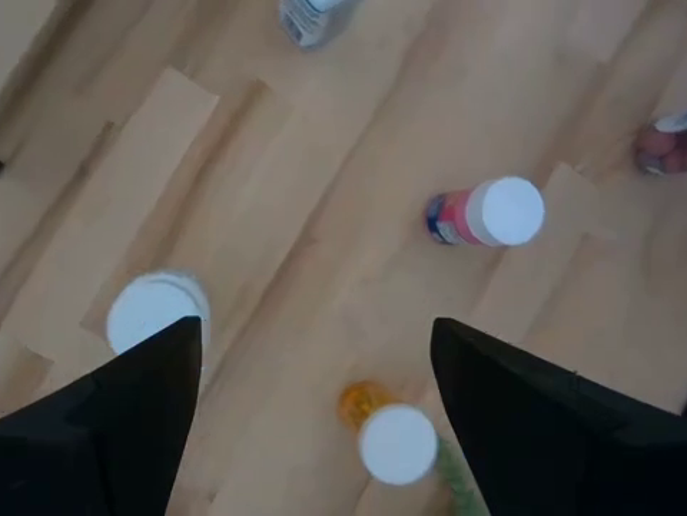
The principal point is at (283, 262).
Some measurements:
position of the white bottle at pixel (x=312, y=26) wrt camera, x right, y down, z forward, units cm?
(1.9, -14.6, 28.6)
